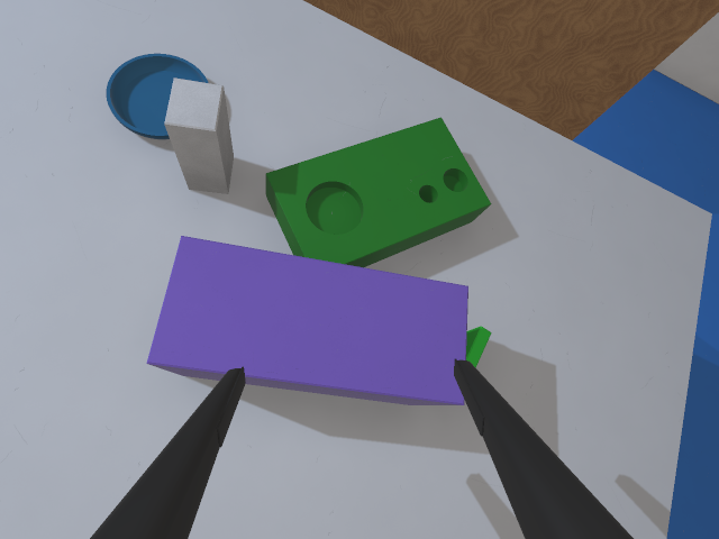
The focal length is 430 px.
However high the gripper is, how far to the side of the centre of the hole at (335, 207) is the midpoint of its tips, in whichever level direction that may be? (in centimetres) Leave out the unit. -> 11
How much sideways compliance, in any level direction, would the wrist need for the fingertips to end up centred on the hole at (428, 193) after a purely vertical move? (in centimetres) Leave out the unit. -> 15
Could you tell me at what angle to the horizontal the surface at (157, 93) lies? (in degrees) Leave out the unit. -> 0
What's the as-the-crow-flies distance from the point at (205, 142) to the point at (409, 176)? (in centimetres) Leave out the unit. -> 14
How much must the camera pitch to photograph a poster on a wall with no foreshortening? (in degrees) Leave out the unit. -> 69
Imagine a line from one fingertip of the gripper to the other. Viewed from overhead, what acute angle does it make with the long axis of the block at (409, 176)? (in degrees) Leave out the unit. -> 24
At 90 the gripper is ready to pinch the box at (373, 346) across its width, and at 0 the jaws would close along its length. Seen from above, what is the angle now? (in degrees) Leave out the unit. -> 9
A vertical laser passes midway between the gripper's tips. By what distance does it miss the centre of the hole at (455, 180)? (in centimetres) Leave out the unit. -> 17
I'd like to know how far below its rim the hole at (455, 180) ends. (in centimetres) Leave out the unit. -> 1
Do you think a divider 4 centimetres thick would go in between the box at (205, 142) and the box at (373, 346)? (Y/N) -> Y
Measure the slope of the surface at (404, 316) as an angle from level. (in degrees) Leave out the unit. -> 0
